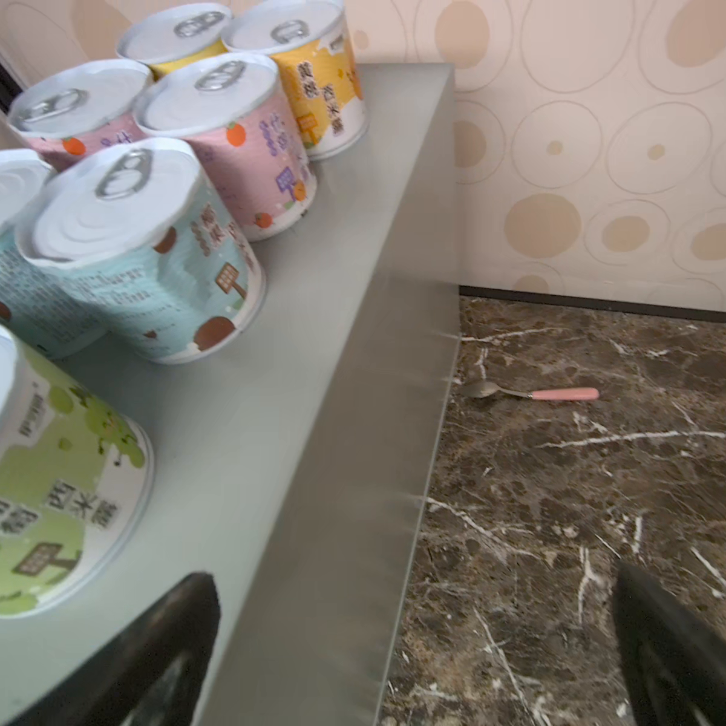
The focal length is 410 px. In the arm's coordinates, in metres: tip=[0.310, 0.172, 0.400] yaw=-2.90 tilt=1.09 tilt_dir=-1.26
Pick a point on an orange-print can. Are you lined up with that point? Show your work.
Orange-print can: pixel (295, 31)
Going straight down, the gripper lands at: (462, 651)
Gap right in the picture ≈ -0.062 m
Gap up in the picture ≈ 0.268 m
Picture right, in the arm's axes = (cos(yaw), sin(yaw)) = (cos(-2.90), sin(-2.90)) = (-0.971, -0.239)
Picture up, in the arm's axes = (-sin(yaw), cos(yaw)) = (0.239, -0.971)
Move = gap right × picture right + gap up × picture up = -0.062 × (-0.971, -0.239) + 0.268 × (0.239, -0.971) = (0.124, -0.245) m
Goal = tip + move = (0.310, 0.172) + (0.124, -0.245) = (0.434, -0.073) m
Distance to move = √(0.124² + (-0.245)²) = 0.275 m
Lined up (within 0.02 m)? 0.275 ≥ 0.02, so no
